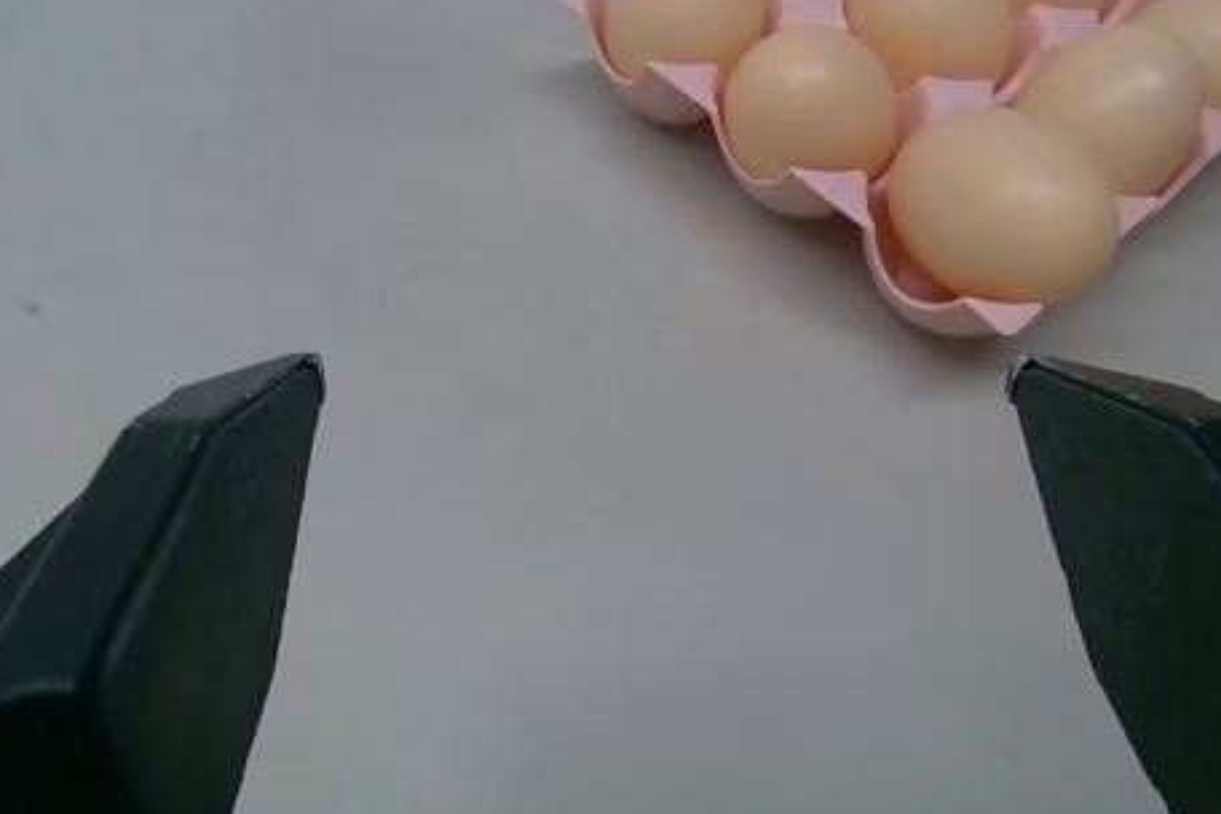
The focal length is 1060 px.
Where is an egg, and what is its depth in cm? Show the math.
Position in the image: (1005, 210)
Endpoints: (890, 204), (1115, 204)
Size in pixels = 1115 - 890 = 225 px
Physical size ≈ 4.3 cm
Depth = focal length * physical size / size in pixels = 1060 * 4.3 / 225 = 20.3 cm
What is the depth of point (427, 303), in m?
0.224
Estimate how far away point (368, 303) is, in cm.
22.3
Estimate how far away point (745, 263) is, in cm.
24.3
